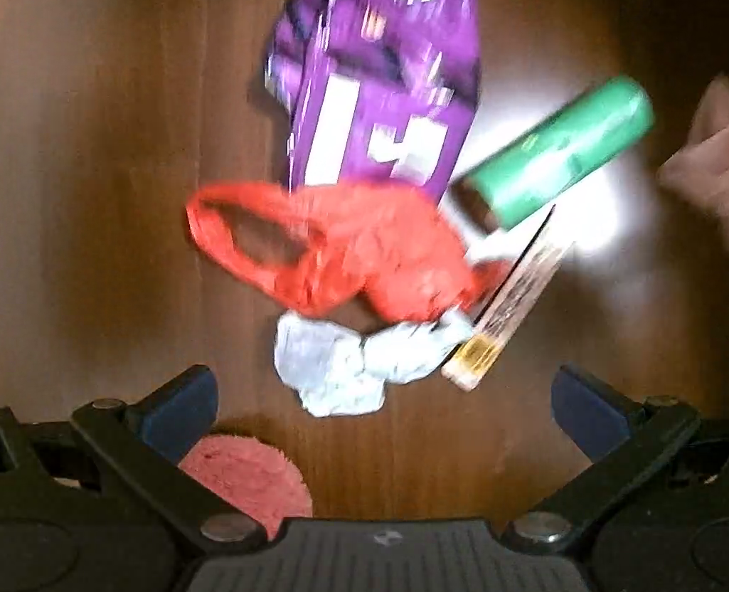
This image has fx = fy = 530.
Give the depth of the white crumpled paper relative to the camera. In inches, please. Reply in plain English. Looks like 14.3 in.
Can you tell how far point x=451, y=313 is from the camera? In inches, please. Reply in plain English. Depth: 13.7 in.
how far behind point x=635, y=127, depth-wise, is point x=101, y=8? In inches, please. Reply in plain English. About 2.0 in further away.
